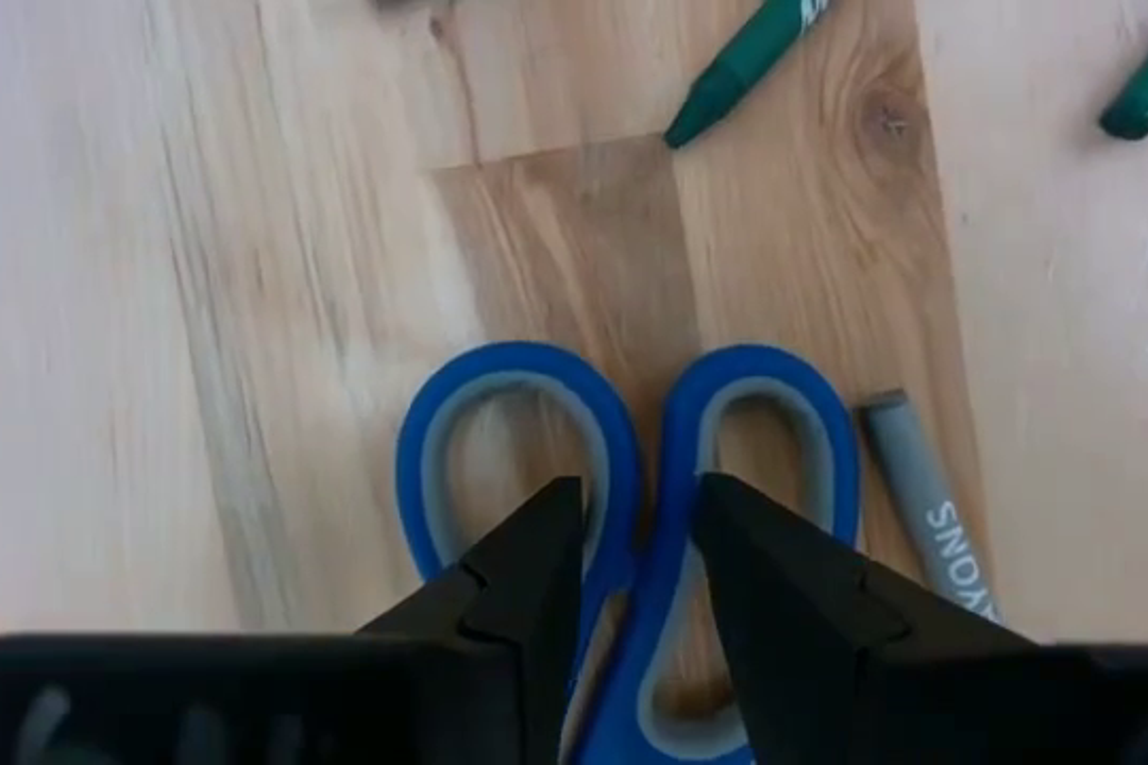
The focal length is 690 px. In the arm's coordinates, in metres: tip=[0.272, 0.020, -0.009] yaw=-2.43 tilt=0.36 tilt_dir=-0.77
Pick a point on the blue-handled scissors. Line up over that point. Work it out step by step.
Blue-handled scissors: pixel (623, 449)
Going straight down, the gripper lands at: (648, 509)
Error right in the picture ~ -0.004 m
Error up in the picture ~ 0.010 m
Picture right, in the arm's axes = (cos(yaw), sin(yaw)) = (cos(-2.43), sin(-2.43)) = (-0.757, -0.653)
Picture up, in the arm's axes = (-sin(yaw), cos(yaw)) = (0.653, -0.757)
Move = error right * picture right + error up * picture up = -0.004 * (-0.757, -0.653) + 0.010 * (0.653, -0.757) = (0.010, -0.005) m
Goal = tip + move = (0.272, 0.020) + (0.010, -0.005) = (0.282, 0.015) m
Length of the move = sqrt(0.010**2 + (-0.005)**2) = 0.011 m
Lined up already (within 0.02 m)? 0.011 < 0.02, so yes
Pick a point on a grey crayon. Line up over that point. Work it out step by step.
Grey crayon: pixel (921, 534)
Going straight down, the gripper lands at: (648, 509)
Error right in the picture ~ 0.044 m
Error up in the picture ~ -0.004 m
Picture right, in the arm's axes = (cos(yaw), sin(yaw)) = (cos(-2.43), sin(-2.43)) = (-0.757, -0.653)
Picture up, in the arm's axes = (-sin(yaw), cos(yaw)) = (0.653, -0.757)
Move = error right * picture right + error up * picture up = 0.044 * (-0.757, -0.653) + (-0.004) * (0.653, -0.757) = (-0.036, -0.026) m
Goal = tip + move = (0.272, 0.020) + (-0.036, -0.026) = (0.236, -0.006) m
Length of the move = sqrt((-0.036)**2 + (-0.026)**2) = 0.044 m
Lined up already (within 0.02 m)? 0.044 >= 0.02, so no
